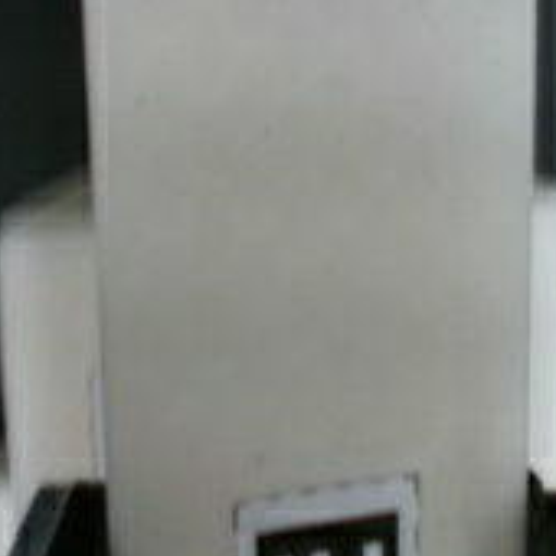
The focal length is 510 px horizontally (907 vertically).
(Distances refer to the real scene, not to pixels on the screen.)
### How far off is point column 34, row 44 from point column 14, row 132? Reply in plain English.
~2.4 centimetres

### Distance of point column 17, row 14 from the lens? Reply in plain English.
23.2 centimetres or so.

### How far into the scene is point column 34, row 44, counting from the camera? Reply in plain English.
Approximately 23.3 centimetres.

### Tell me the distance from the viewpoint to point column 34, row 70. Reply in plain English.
Point column 34, row 70 sits about 23.4 centimetres away.

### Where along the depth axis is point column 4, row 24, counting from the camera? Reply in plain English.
It's about 23.3 centimetres away.

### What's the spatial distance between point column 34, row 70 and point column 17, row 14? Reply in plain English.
Around 1.5 centimetres.

